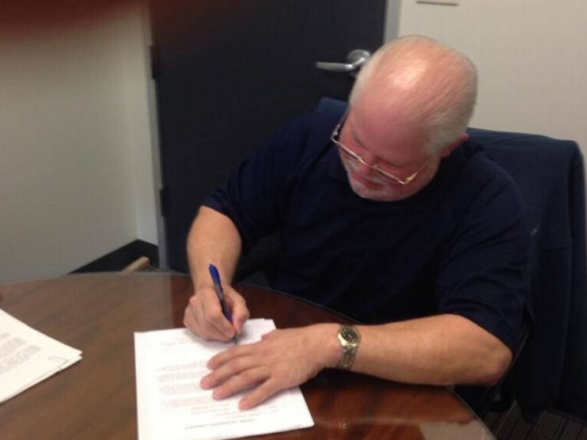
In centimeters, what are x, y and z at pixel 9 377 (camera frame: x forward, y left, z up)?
(80, 38, -21)

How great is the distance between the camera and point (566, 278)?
1260 millimetres

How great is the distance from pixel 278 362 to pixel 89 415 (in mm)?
251

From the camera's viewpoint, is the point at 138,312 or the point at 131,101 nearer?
the point at 138,312

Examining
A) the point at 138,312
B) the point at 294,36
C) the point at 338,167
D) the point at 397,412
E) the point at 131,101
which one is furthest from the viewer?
the point at 131,101

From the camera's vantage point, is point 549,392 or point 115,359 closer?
point 115,359

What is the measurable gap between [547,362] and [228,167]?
4.45ft

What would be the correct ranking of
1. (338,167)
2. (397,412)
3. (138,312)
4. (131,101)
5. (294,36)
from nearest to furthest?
(397,412) → (138,312) → (338,167) → (294,36) → (131,101)

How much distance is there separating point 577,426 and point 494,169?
3.47 feet

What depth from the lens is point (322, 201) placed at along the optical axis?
1192 mm

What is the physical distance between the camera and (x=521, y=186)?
1.21 m

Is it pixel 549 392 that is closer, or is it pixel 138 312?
pixel 138 312

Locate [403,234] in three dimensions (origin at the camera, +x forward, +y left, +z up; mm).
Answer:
(1116, -204, -27)

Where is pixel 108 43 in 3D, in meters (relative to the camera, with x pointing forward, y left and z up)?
(0.23, 0.07, 0.07)

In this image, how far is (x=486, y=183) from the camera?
3.56 feet

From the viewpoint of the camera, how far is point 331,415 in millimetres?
774

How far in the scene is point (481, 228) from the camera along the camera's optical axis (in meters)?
1.05

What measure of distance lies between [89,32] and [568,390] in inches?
60.3

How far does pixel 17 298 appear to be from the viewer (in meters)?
1.01

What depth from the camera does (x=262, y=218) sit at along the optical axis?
1.28m

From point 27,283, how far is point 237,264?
0.40 m

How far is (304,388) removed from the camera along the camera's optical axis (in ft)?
2.70

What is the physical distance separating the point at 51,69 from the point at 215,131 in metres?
2.03
